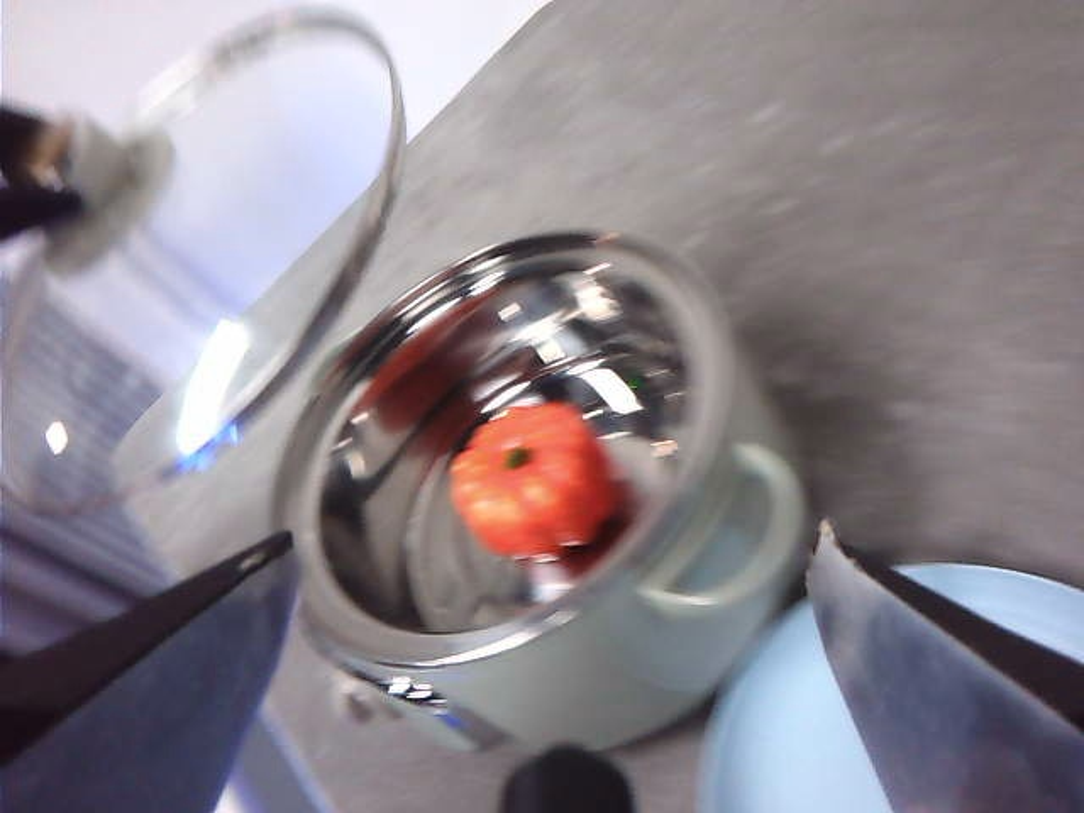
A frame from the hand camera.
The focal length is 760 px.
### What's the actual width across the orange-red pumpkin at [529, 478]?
75 millimeters

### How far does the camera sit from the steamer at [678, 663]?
316 millimeters

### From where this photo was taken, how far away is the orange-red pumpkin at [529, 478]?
358 millimeters

